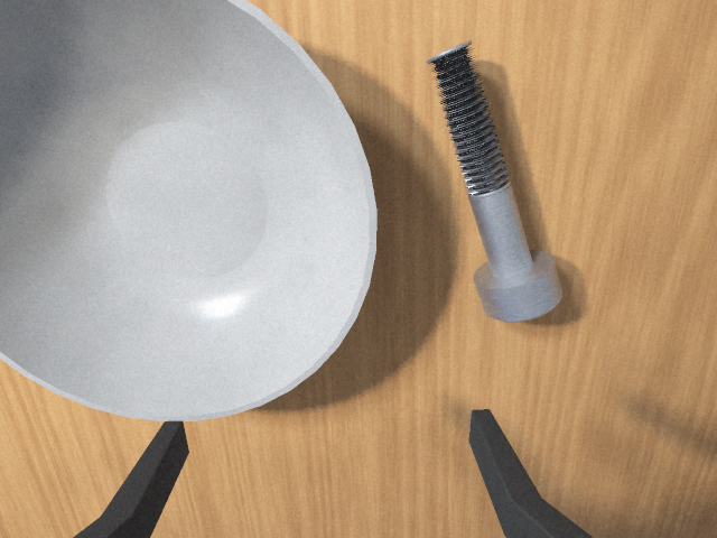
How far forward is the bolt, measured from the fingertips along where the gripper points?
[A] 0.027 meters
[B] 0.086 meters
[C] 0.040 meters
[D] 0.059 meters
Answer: B
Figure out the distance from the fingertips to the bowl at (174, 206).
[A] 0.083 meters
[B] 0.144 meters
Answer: B
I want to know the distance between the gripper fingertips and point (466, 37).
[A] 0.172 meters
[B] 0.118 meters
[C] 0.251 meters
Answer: A
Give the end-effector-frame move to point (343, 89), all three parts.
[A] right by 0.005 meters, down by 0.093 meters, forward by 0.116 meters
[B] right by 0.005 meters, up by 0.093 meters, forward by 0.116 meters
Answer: B
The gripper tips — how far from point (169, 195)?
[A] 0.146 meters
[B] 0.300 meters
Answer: A
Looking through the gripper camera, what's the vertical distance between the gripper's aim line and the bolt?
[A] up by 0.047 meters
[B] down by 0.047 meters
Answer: A
